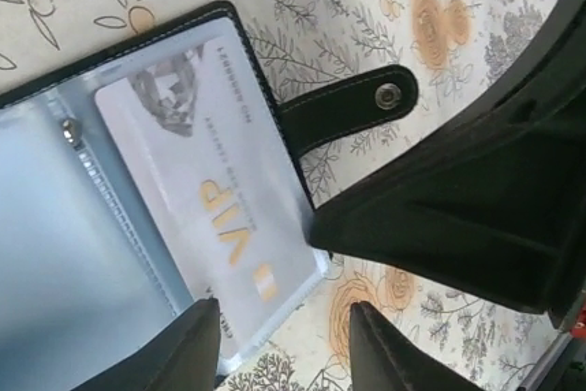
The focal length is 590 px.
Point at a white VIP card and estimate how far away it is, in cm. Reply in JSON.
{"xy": [183, 111], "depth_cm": 17.2}
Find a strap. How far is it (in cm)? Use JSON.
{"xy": [373, 97], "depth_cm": 21.5}
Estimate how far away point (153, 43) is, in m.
0.169
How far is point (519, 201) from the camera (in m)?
0.183
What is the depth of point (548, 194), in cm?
18.0
